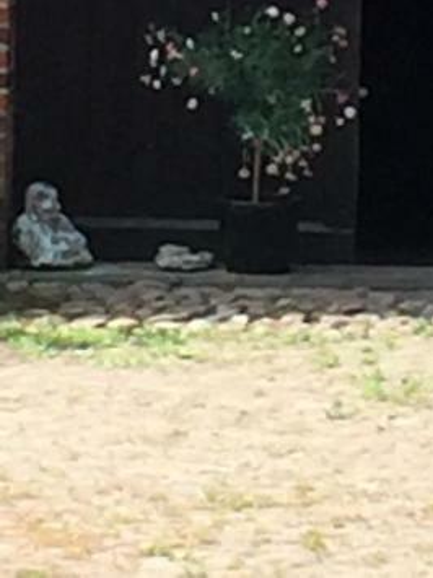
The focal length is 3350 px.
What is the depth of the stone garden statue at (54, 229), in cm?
1207.0
